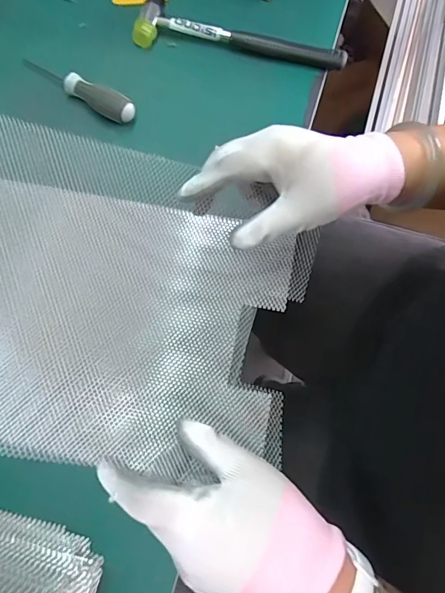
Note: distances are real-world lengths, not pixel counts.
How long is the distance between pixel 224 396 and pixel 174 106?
393 mm

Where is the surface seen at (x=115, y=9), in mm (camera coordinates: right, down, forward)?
(-129, -349, 496)

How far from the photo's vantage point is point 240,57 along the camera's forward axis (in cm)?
48.6

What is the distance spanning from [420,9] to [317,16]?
1.292 feet

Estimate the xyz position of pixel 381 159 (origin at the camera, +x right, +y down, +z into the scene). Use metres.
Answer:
(0.124, -0.107, 0.326)

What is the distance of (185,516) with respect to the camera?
0.253 metres

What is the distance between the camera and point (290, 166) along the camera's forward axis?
30.9 cm

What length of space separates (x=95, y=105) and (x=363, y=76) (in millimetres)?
870

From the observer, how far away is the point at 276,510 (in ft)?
0.876

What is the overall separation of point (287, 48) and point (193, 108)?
145mm

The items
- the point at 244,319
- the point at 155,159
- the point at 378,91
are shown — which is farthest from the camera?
the point at 378,91

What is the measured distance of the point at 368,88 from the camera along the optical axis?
106.1 cm

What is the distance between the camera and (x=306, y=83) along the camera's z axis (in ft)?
1.635

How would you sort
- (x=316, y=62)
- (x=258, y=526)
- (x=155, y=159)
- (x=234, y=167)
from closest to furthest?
(x=258, y=526), (x=234, y=167), (x=155, y=159), (x=316, y=62)

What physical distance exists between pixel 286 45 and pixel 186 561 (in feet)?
1.643

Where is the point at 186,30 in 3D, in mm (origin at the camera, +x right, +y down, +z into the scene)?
(-42, -308, 476)

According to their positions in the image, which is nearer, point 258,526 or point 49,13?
point 258,526

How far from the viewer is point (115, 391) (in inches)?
15.37

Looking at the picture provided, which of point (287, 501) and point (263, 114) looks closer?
point (287, 501)

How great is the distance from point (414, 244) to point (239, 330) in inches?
11.76

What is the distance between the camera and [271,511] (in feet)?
0.870

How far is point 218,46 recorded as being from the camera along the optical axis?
0.480 m
